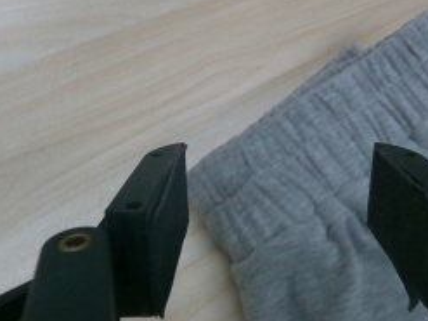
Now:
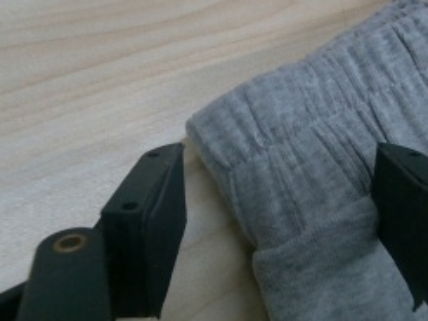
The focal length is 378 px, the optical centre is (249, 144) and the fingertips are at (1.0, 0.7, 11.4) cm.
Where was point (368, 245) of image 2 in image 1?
[326, 255]
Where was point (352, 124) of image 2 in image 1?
[292, 167]
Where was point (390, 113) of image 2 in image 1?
[321, 155]
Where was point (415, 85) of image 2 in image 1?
[336, 133]
